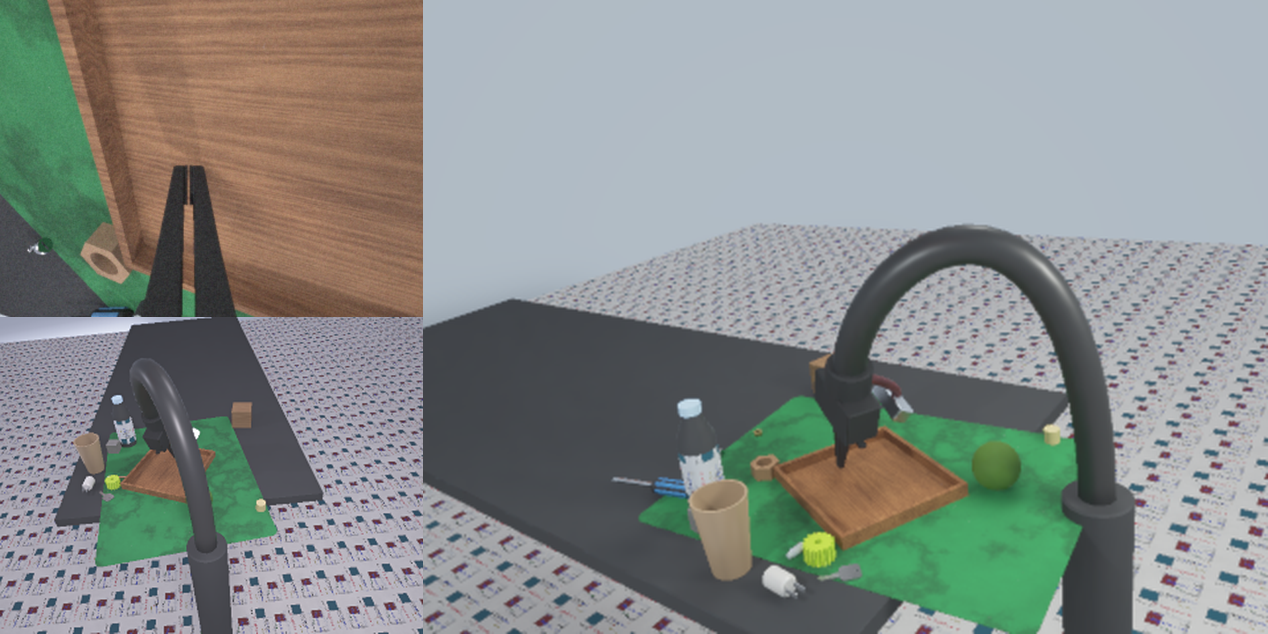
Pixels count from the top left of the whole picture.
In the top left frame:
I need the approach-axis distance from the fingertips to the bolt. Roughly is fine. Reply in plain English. About 0.06 m, forward only.
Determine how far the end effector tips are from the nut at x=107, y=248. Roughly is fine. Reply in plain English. Looks like 0.09 m.
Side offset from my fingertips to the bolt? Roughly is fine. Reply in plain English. Roughly 0.14 m to the left.
